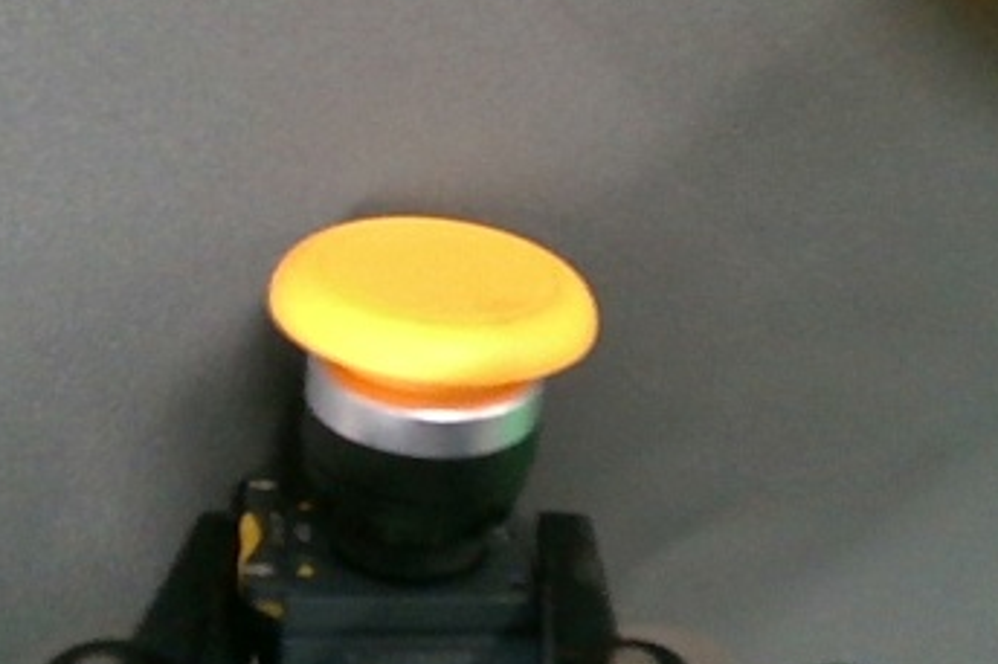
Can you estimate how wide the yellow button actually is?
38 mm
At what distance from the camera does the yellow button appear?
126 mm
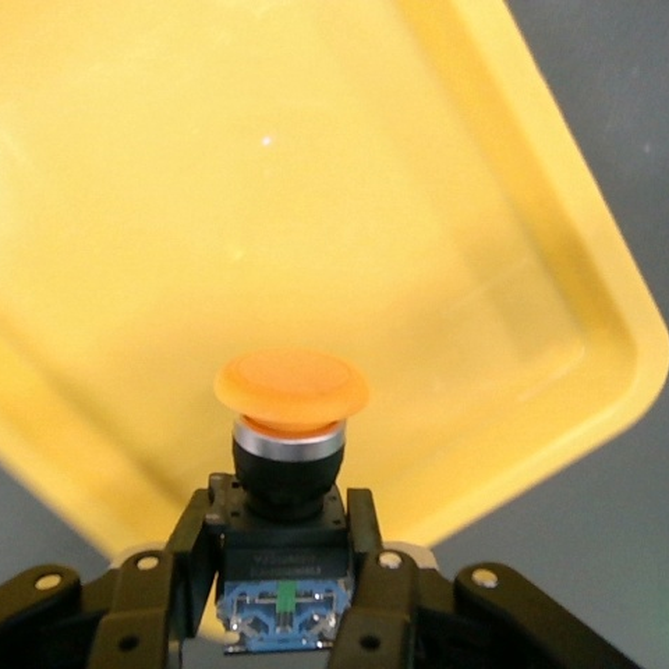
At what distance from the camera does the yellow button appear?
130 mm
